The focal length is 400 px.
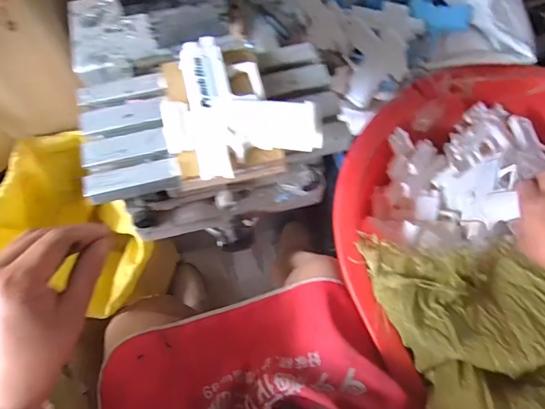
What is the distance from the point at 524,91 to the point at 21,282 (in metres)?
0.794

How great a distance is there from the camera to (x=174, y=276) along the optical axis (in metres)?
1.045

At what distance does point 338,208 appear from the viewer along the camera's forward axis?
2.015 ft

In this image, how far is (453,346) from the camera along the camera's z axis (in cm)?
42.7

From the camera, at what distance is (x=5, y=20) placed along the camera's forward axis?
54.4 cm

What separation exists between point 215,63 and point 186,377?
442mm

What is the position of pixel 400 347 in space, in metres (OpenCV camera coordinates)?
(0.170, 0.191, 0.529)

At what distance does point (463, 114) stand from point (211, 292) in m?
0.730

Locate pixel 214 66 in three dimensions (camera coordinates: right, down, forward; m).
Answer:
(-0.052, -0.124, 0.359)

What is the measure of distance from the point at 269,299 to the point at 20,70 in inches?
22.07

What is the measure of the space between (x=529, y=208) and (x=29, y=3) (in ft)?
2.364

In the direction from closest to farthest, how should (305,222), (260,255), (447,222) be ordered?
(447,222) < (305,222) < (260,255)

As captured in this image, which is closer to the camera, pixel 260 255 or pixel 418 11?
pixel 418 11

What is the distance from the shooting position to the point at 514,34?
71.1 centimetres

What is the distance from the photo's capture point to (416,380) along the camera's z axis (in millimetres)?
516

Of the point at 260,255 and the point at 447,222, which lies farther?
the point at 260,255

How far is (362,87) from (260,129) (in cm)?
44.7

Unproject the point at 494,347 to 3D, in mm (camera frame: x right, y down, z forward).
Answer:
(233, 150, 420)

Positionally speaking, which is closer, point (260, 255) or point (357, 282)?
point (357, 282)

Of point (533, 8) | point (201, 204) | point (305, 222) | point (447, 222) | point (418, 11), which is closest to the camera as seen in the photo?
point (201, 204)

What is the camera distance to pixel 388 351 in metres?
0.532

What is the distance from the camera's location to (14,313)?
0.238m

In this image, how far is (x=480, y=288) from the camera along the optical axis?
511 mm
